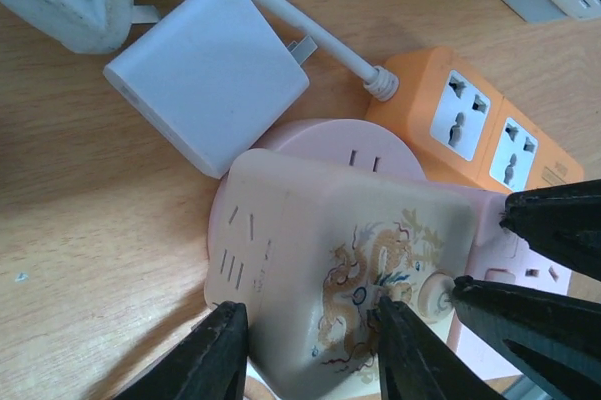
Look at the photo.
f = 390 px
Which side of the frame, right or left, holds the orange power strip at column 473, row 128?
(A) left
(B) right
B
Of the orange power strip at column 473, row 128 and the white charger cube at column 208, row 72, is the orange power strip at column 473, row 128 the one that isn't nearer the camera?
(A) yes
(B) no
A
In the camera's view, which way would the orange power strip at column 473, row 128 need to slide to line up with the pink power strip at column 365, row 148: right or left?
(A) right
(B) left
B
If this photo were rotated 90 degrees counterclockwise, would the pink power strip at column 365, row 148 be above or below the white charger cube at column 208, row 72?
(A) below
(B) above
B
